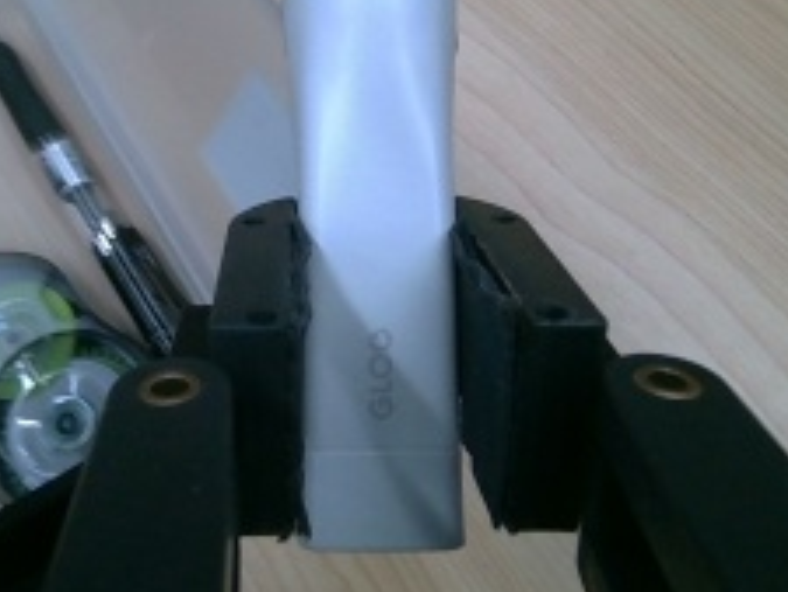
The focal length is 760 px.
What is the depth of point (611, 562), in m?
0.069
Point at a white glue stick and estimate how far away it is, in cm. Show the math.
Location: (372, 208)
Edge pixels: (302, 189), (450, 189)
Size in pixels = 450 − 302 = 148 px
Real size ≈ 1.8 cm
Distance from the camera = focal length × real size / size in pixels = 760 × 1.8 / 148 = 9.2 cm
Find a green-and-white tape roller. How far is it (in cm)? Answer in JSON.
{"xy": [5, 348], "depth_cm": 19.2}
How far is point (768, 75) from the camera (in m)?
0.237
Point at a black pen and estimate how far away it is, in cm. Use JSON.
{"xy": [64, 187], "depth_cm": 21.8}
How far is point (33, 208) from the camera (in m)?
0.225
